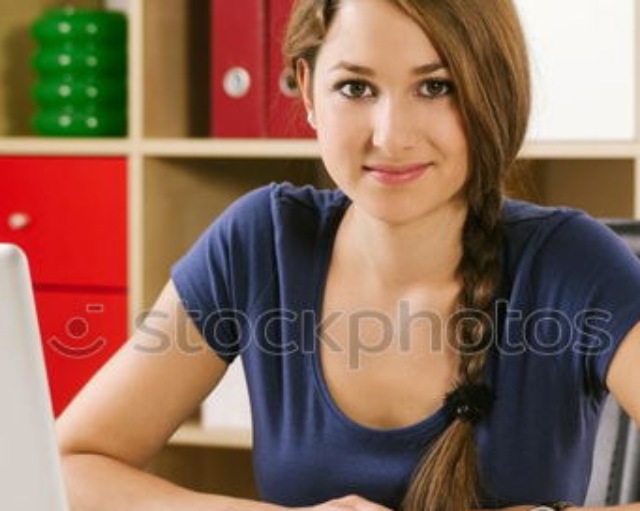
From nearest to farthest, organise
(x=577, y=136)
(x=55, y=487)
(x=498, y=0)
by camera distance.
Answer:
1. (x=55, y=487)
2. (x=498, y=0)
3. (x=577, y=136)

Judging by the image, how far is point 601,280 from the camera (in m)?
1.83

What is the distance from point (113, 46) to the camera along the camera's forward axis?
332 centimetres

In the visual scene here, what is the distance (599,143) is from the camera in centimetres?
282

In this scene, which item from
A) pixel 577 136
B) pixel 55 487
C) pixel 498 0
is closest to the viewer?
pixel 55 487

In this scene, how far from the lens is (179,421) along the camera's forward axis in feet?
6.59

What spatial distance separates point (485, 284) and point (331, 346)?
166 mm

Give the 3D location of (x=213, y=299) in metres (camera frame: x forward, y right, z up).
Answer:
(2.01, -0.11, -0.05)

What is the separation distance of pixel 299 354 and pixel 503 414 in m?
0.21

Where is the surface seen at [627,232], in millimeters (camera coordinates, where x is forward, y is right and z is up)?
(2093, 332, 25)

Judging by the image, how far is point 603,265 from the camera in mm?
1848

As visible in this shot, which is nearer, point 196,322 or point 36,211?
point 196,322

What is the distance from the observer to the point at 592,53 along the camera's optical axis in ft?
9.25

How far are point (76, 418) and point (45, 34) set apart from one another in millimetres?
1532

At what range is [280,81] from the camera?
3.08 m

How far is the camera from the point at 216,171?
10.9 ft

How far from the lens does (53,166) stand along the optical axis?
3.26 metres

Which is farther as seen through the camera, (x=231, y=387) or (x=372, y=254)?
(x=231, y=387)

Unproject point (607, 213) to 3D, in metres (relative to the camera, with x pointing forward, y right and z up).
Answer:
(3.20, 0.47, 0.07)

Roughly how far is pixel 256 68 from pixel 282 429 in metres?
1.27

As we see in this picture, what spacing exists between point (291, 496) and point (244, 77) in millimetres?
1310

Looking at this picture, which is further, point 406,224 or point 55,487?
point 406,224

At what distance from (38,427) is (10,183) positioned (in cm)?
204
